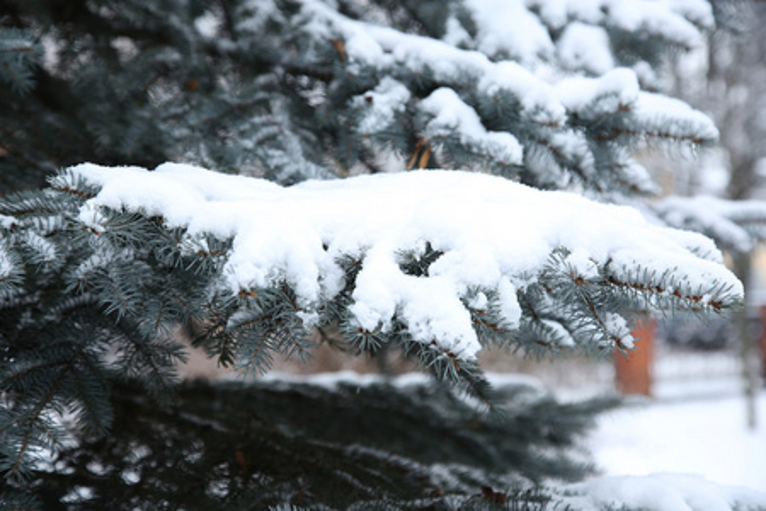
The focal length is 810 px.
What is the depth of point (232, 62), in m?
0.96
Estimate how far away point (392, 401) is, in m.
1.01
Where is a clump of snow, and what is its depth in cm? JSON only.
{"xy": [395, 225], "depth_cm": 74.8}
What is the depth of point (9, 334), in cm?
80.8
